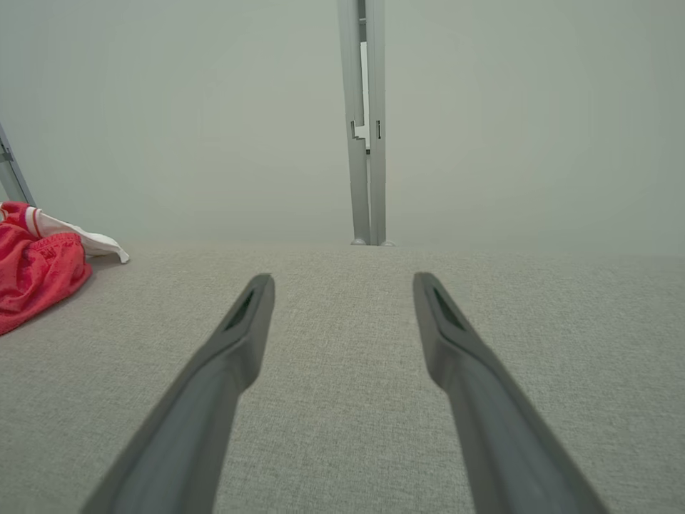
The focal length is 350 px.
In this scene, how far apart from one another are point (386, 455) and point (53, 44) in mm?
1104

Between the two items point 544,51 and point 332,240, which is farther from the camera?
point 332,240

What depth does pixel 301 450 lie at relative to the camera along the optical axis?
0.226 meters

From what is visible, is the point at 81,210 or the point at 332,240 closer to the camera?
the point at 332,240

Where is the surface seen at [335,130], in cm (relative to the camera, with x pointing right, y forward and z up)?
(-1.5, 73.6, 26.5)

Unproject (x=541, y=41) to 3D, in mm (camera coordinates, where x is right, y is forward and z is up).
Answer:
(334, 587, 360)

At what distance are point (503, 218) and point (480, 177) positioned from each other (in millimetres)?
101

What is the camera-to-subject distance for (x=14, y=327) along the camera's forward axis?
36.6 cm

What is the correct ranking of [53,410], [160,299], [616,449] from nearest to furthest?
[616,449], [53,410], [160,299]

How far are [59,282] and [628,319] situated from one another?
1.951ft

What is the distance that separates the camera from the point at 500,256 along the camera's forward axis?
0.449 meters

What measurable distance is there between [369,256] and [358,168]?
352 millimetres

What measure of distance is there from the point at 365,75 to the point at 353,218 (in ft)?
0.972

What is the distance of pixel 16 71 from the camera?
837 millimetres

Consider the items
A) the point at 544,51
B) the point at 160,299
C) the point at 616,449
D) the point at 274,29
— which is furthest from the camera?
the point at 274,29

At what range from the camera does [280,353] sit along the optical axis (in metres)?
0.301

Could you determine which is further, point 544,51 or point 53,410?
point 544,51

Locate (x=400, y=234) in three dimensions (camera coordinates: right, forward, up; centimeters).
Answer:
(13.2, 80.0, 5.0)

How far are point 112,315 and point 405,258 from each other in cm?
34.7

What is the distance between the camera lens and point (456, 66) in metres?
0.630

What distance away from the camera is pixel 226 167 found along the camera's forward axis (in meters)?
0.830

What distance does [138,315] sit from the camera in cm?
36.8

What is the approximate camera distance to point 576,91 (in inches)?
23.91
